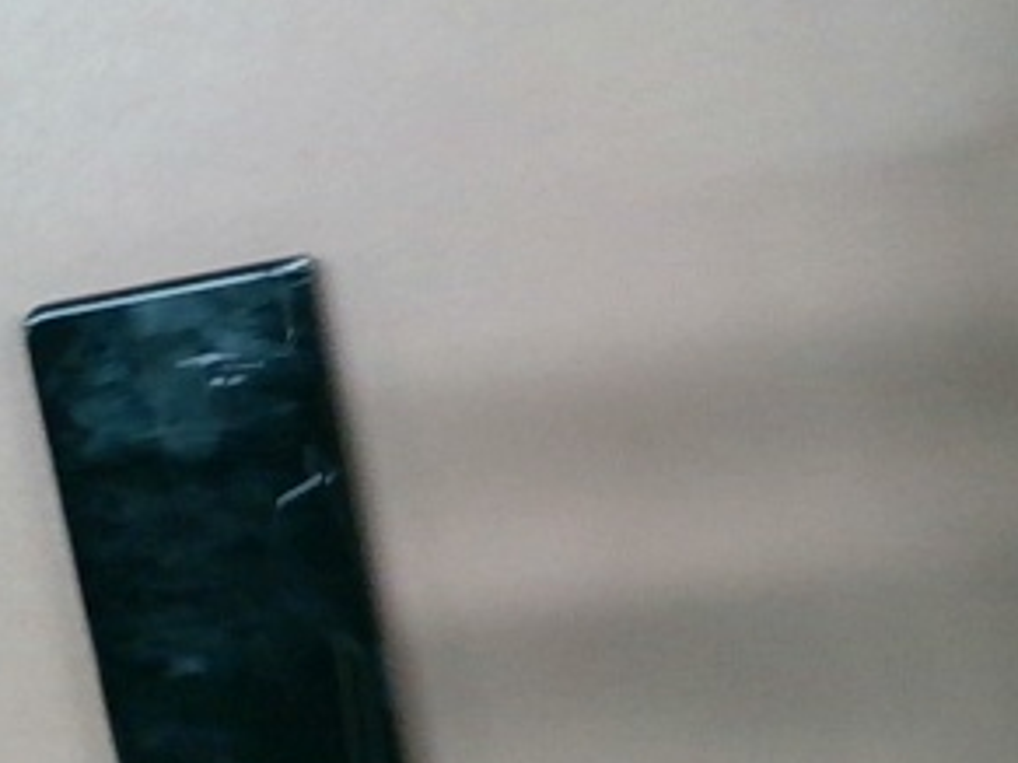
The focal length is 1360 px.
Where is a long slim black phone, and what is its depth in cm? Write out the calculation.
Position in the image: (187, 393)
Edges: (88, 613), (367, 561)
Size in pixels = √((367 - 88)² + (613 - 561)²) = 284 px
Actual size ≈ 7.2 cm
Distance = focal length × actual size / size in pixels = 1360 × 7.2 / 284 = 34.5 cm
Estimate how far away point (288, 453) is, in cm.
33.7
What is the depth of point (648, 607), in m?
0.345
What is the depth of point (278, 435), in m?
0.336
